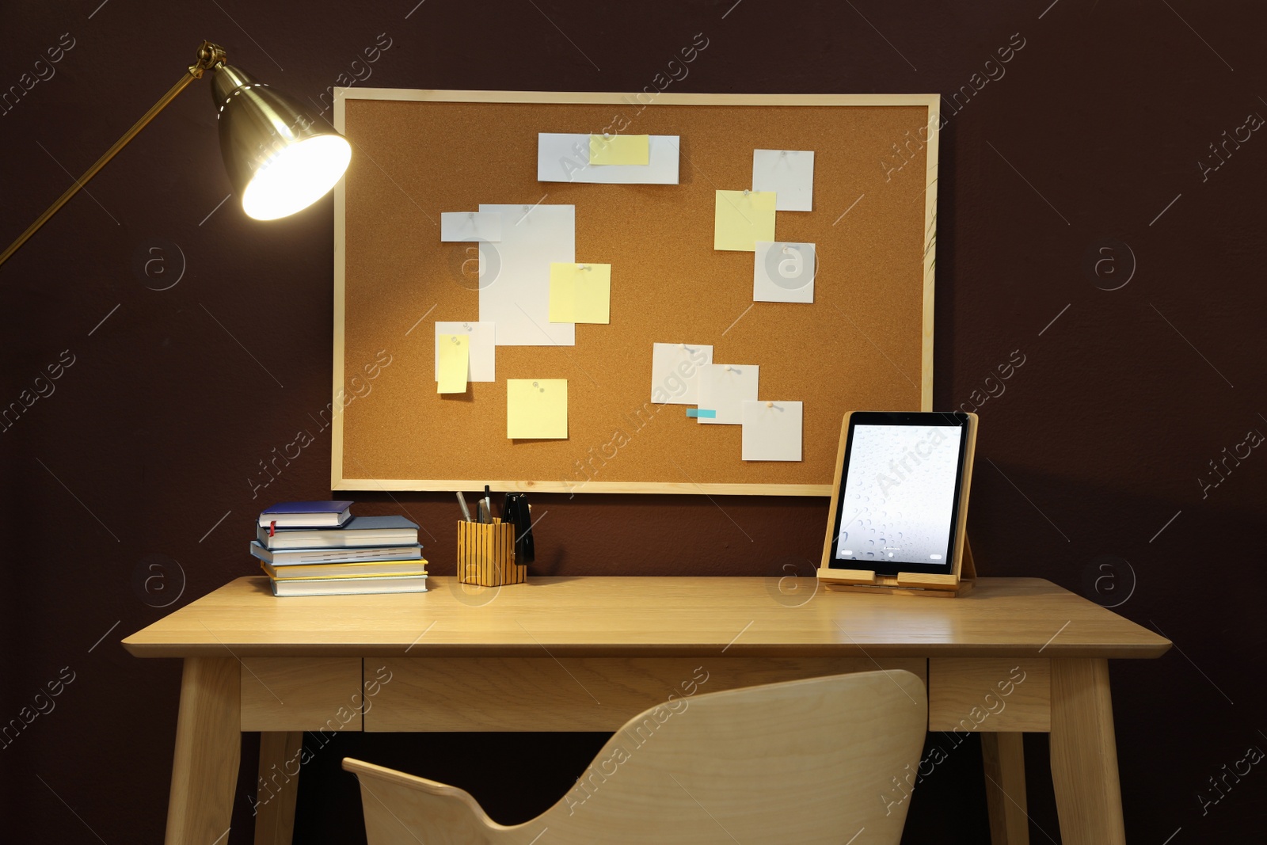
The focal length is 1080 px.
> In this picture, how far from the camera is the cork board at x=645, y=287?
Around 1589 mm.
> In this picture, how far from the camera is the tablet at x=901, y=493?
Around 1489 mm.
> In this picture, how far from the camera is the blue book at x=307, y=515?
Around 1404 mm.
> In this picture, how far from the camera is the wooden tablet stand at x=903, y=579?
Around 1438 mm.
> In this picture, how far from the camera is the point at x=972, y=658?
Around 1232 mm.
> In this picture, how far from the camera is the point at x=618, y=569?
Around 1605 mm.
